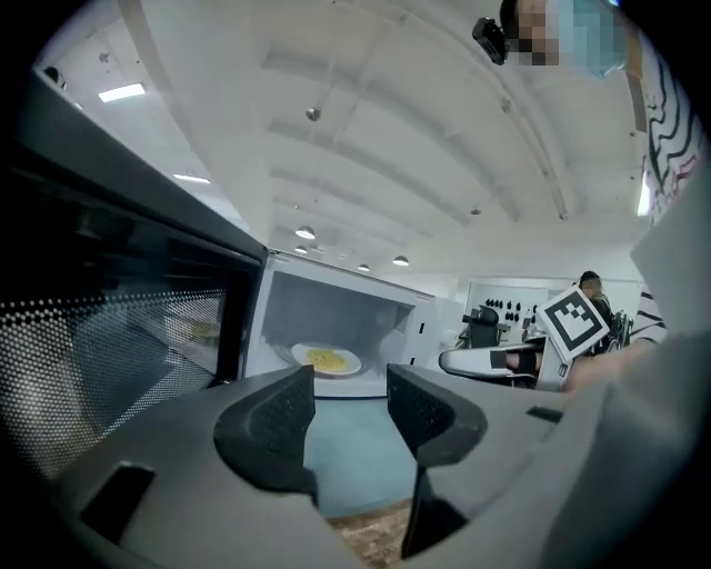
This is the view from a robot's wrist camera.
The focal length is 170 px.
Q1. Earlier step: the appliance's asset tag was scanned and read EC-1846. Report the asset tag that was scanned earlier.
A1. The asset tag scanned earlier was EC-1846.

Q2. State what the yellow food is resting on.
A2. The yellow food is on a white plate.

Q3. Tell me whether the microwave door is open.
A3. Yes, it's open.

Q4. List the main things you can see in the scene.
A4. I can see an open microwave, a plate of yellow food, gripper jaws, a black-and-white square marker, ceiling lights and people.

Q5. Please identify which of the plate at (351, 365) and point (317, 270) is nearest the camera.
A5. Point (317, 270).

